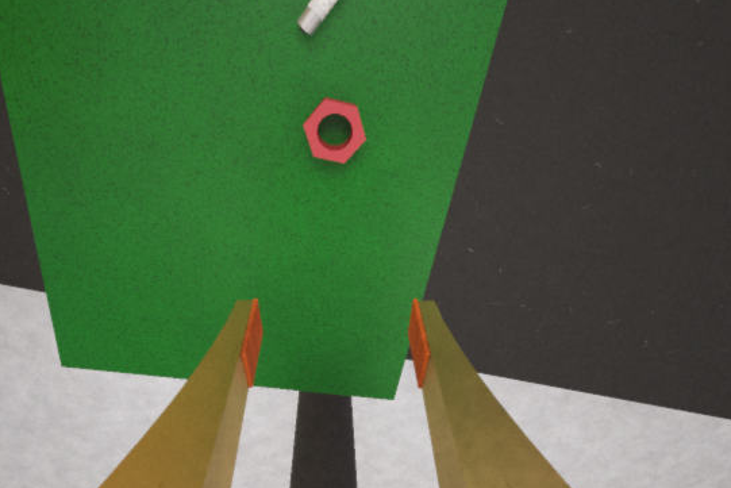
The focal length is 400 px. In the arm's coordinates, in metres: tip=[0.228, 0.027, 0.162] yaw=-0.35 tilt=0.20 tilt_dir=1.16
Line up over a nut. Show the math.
Nut: at (339, 149)
Going straight down, the gripper lands at: (332, 186)
Gap right in the picture ≈ 0.004 m
Gap up in the picture ≈ 0.027 m
Picture right, in the arm's axes = (cos(yaw), sin(yaw)) = (cos(-0.35), sin(-0.35)) = (0.939, -0.343)
Picture up, in the arm's axes = (-sin(yaw), cos(yaw)) = (0.343, 0.939)
Move = gap right × picture right + gap up × picture up = 0.004 × (0.939, -0.343) + 0.027 × (0.343, 0.939) = (0.013, 0.024) m
Goal = tip + move = (0.228, 0.027) + (0.013, 0.024) = (0.241, 0.051) m
Distance to move = √(0.013² + 0.024²) = 0.027 m
Lined up before the move (within 0.02 m)? 0.027 ≥ 0.02, so no
